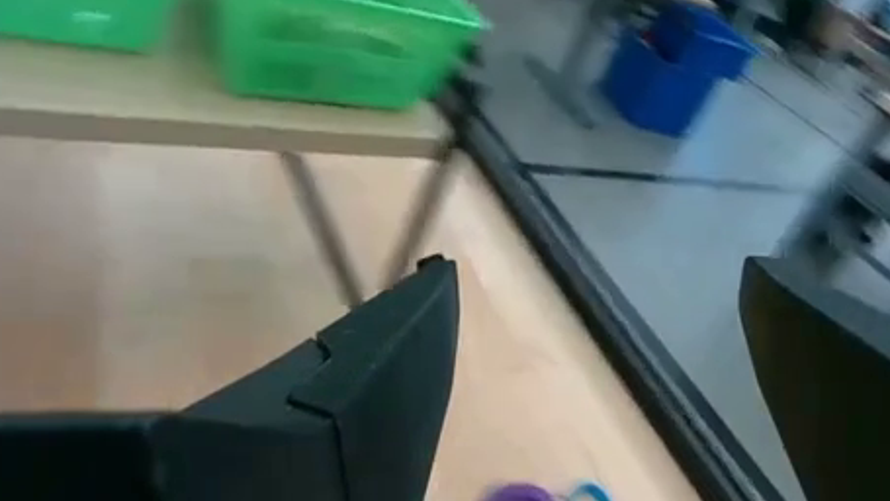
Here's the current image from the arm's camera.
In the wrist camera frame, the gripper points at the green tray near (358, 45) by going up.
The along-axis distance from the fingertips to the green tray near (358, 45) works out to 18.0cm.
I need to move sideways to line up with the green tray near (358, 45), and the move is 8.9cm to the left.
